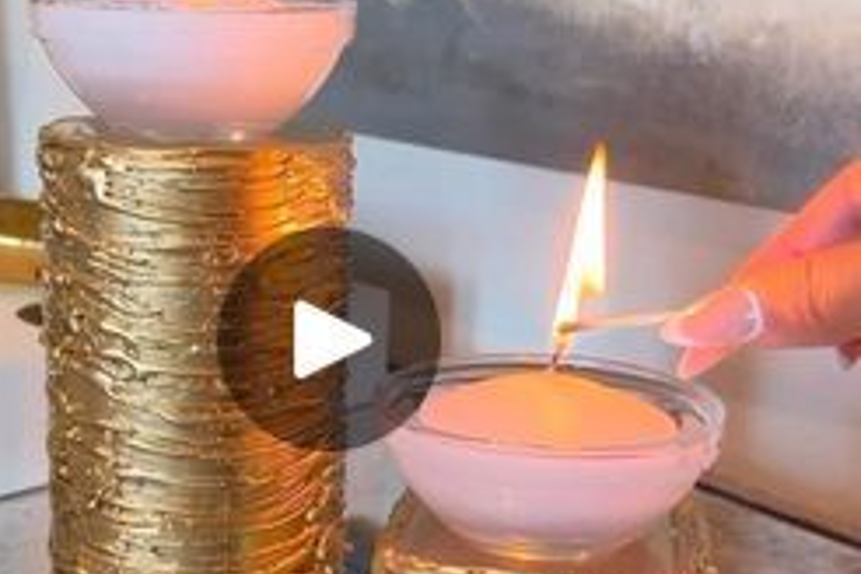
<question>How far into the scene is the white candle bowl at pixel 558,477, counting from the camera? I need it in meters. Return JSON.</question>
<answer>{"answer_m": 0.77}</answer>
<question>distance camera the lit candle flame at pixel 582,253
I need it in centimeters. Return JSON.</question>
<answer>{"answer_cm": 84}</answer>
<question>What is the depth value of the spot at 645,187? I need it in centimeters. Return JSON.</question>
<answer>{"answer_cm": 116}</answer>
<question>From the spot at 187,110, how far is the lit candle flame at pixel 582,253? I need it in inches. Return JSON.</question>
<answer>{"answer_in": 5}</answer>
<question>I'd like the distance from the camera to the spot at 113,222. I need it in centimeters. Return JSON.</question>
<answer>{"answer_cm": 86}</answer>
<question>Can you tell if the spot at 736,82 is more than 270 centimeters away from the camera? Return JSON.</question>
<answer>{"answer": false}</answer>
